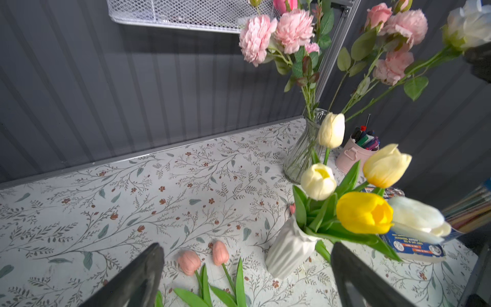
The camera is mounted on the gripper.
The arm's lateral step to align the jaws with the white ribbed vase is 8 cm to the right.
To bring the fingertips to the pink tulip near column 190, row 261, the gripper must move 11 cm to the left, 24 cm down and 15 cm forward.
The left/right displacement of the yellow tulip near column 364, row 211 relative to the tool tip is 10 cm to the right.
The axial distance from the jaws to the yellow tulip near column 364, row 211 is 4 cm.
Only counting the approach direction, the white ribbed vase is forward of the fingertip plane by 12 cm.
